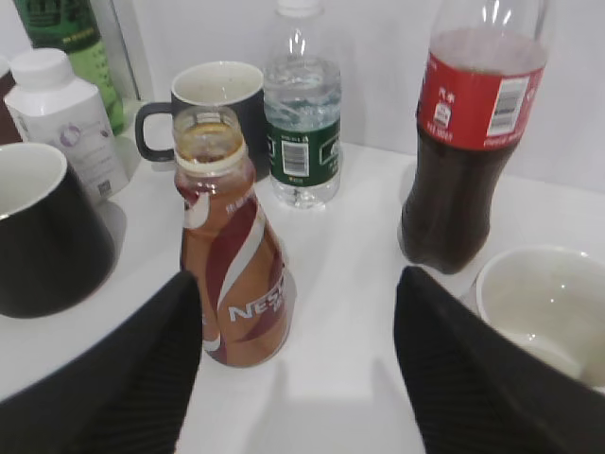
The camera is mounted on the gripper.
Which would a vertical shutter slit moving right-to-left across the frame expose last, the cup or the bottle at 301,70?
the cup

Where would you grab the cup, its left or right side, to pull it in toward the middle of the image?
right

